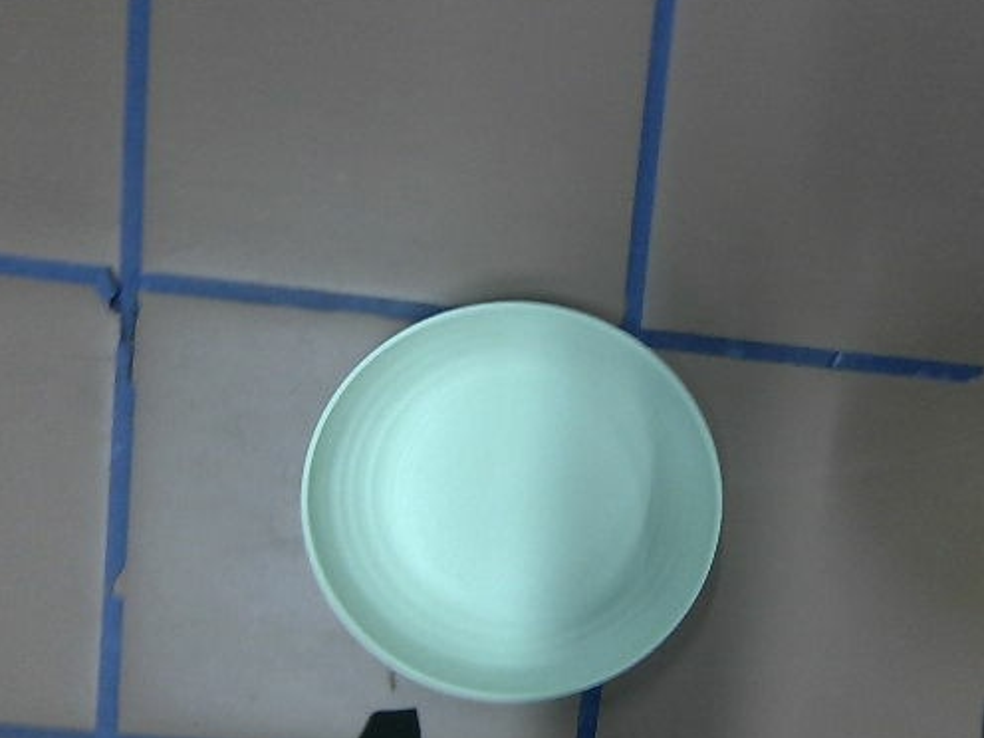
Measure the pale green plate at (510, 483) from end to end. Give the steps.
Real size: about 21.0 cm
Opposite edges: (302, 500), (721, 500)
Size in the image = 721 - 302 = 419 px
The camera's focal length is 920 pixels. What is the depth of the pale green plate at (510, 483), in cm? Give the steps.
Distance = focal length * real size / size in the image = 920 * 21.0 / 419 = 46.1 cm
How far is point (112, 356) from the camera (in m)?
0.46
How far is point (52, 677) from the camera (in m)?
0.48
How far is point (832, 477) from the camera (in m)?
0.49
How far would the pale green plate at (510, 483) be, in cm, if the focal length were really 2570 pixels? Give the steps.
Distance = focal length * real size / size in the image = 2570 * 21.0 / 419 = 128.8 cm
